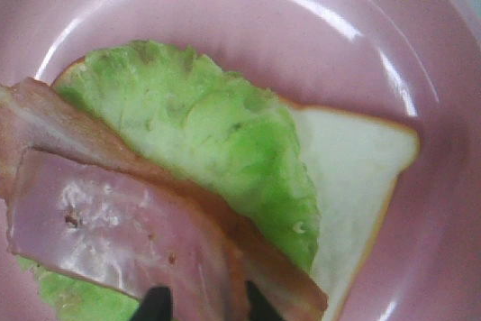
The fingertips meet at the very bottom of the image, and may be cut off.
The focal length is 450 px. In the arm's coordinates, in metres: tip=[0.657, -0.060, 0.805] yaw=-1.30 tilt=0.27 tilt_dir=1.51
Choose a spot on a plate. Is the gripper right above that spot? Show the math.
Plate: at (359, 56)
Spot straight below the gripper: (193, 316)
Error right in the image ~ 0.041 m
Error up in the image ~ 0.069 m
Image right, in the arm's axes = (cos(yaw), sin(yaw)) = (cos(-1.30), sin(-1.30)) = (0.267, -0.964)
Image up, in the arm's axes = (-sin(yaw), cos(yaw)) = (0.964, 0.267)
Move = error right * image right + error up * image up = 0.041 * (0.267, -0.964) + 0.069 * (0.964, 0.267) = (0.077, -0.021) m
New position = tip + move = (0.657, -0.060) + (0.077, -0.021) = (0.734, -0.081) m
Length of the move = sqrt(0.077**2 + (-0.021)**2) = 0.080 m
Lined up (within 0.02 m)? 0.080 >= 0.02, so no
